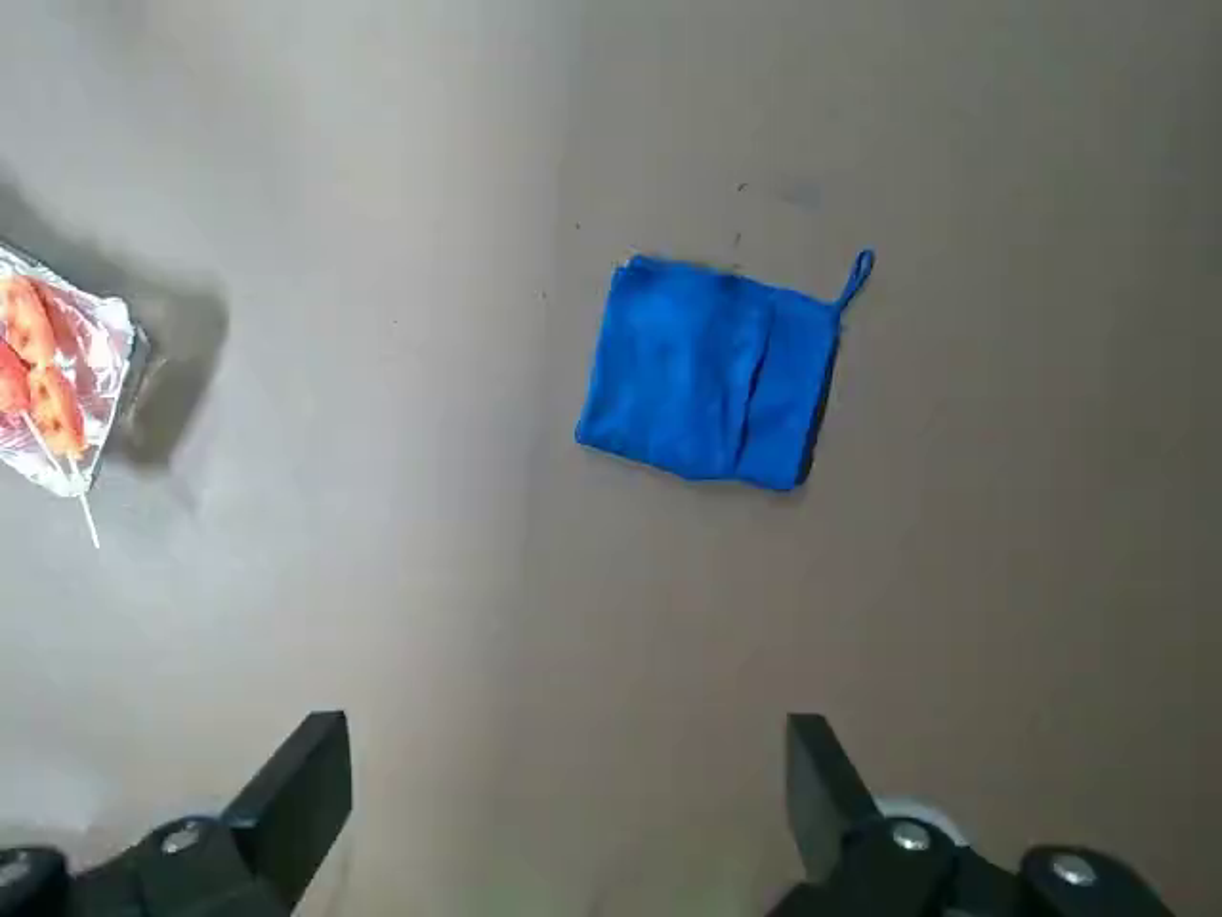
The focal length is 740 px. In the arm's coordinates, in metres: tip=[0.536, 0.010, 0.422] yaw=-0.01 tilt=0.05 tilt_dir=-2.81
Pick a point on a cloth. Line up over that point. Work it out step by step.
Cloth: at (711, 373)
Going straight down, the gripper lands at: (627, 462)
Error right in the picture ≈ 0.061 m
Error up in the picture ≈ 0.068 m
Picture right, in the arm's axes = (cos(yaw), sin(yaw)) = (cos(-0.01), sin(-0.01)) = (1.000, -0.010)
Picture up, in the arm's axes = (-sin(yaw), cos(yaw)) = (0.010, 1.000)
Move = error right × picture right + error up × picture up = 0.061 × (1.000, -0.010) + 0.068 × (0.010, 1.000) = (0.062, 0.067) m
New position = tip + move = (0.536, 0.010) + (0.062, 0.067) = (0.598, 0.077) m
Length of the move = √(0.062² + 0.067²) = 0.091 m
Lined up already (within 0.02 m)? 0.091 ≥ 0.02, so no
